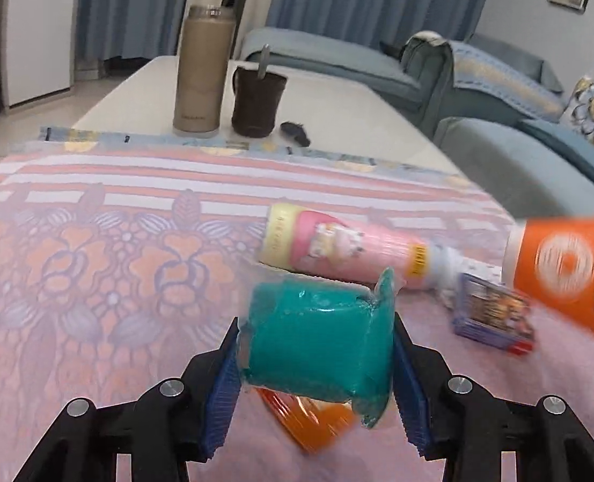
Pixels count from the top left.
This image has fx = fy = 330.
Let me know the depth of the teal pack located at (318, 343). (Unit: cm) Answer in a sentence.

Measured from the camera, the teal pack located at (318, 343) is 9.2 cm away.

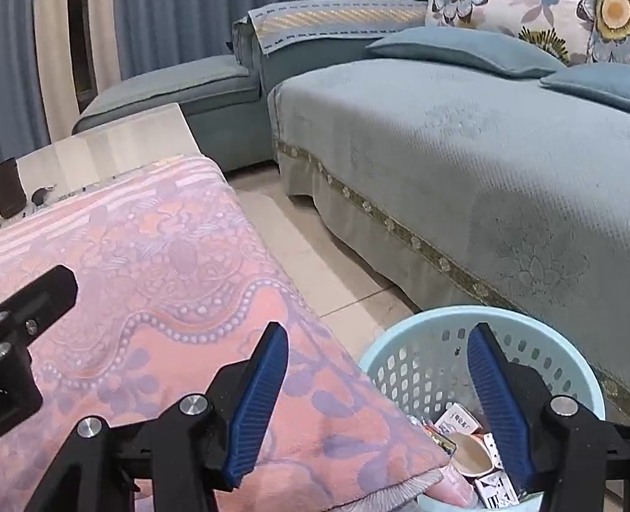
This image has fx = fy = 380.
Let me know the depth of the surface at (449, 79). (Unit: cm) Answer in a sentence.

Measured from the camera, the surface at (449, 79) is 72.9 cm away.

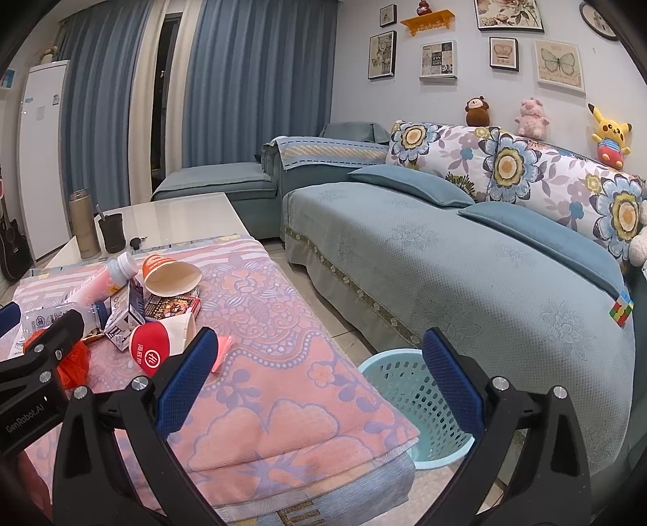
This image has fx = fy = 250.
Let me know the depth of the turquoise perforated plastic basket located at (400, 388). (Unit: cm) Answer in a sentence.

Measured from the camera, the turquoise perforated plastic basket located at (400, 388) is 51.8 cm away.

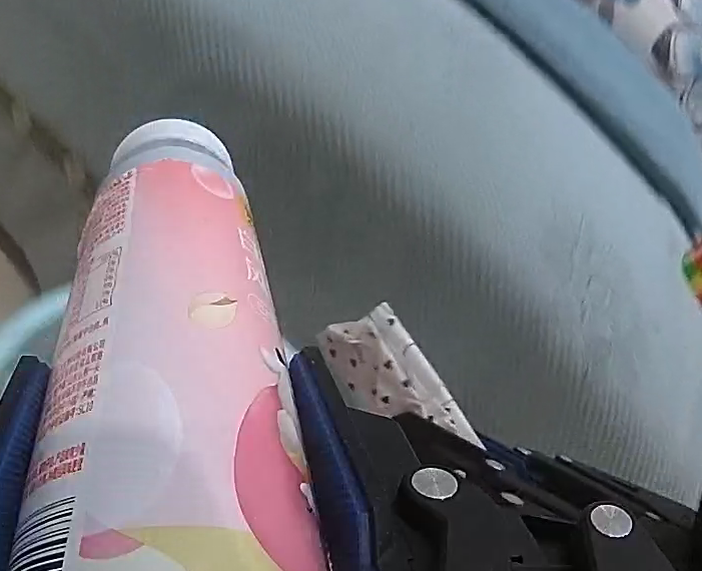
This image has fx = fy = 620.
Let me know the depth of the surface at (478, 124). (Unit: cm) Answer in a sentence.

Measured from the camera, the surface at (478, 124) is 48.8 cm away.

